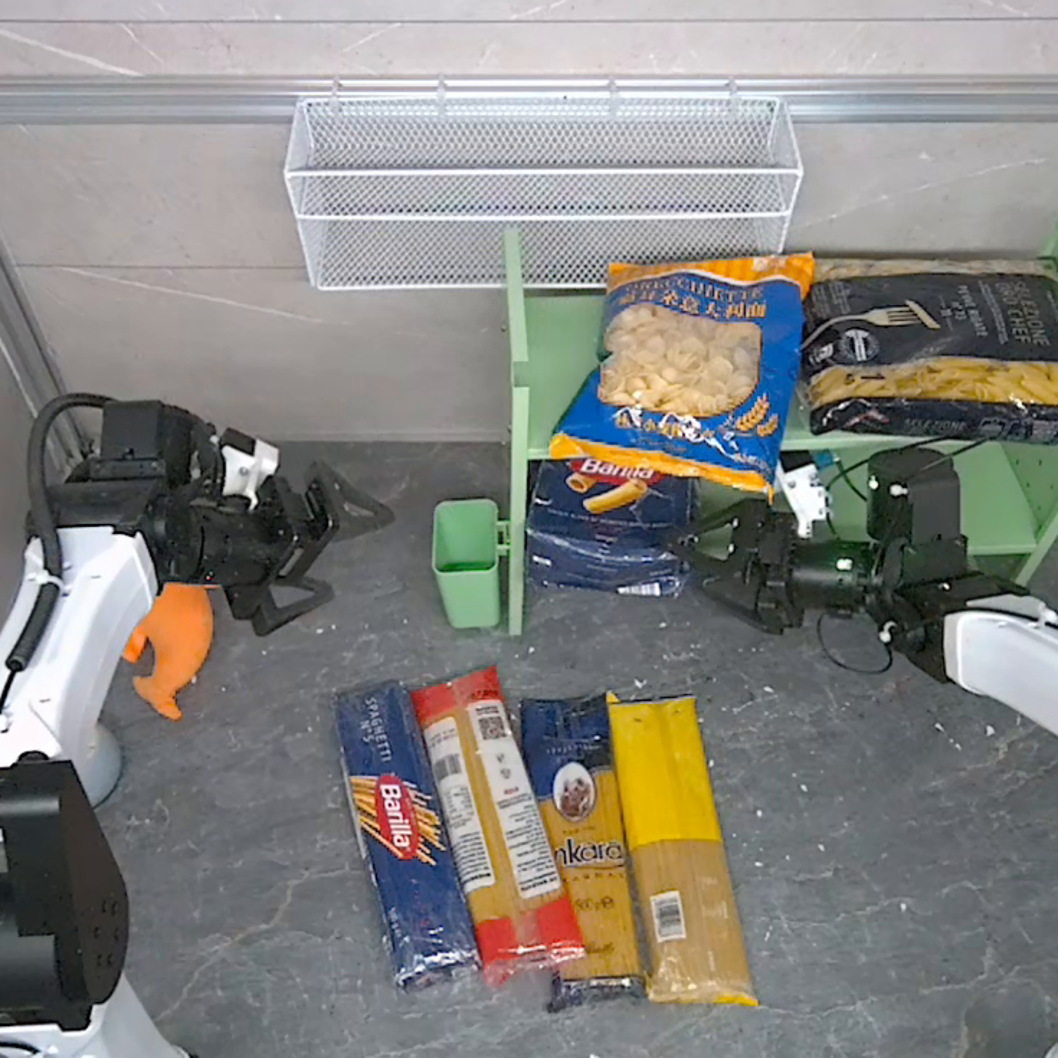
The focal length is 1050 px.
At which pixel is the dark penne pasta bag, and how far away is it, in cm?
(898, 350), 83.5 cm
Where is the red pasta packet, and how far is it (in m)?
(518, 904), 0.854 m
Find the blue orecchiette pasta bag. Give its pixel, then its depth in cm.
(697, 362), 82.3 cm
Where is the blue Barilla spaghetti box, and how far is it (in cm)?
(398, 790), 90.8 cm
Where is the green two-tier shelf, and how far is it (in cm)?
(531, 400), 79.8 cm
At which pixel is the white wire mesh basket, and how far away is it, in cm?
(362, 166), 93.5 cm
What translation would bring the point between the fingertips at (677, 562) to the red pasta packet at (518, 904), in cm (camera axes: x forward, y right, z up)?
-2.8, -13.3, -27.8
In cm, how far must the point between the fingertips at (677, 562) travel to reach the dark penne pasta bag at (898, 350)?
24.5
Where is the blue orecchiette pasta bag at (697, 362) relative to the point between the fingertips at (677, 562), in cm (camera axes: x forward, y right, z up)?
-5.9, 0.7, 15.9
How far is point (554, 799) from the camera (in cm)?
91.9
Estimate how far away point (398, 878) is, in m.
0.871
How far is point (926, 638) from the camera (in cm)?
71.9
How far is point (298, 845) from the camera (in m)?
0.923
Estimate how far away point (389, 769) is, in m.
0.926
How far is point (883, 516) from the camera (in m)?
0.766
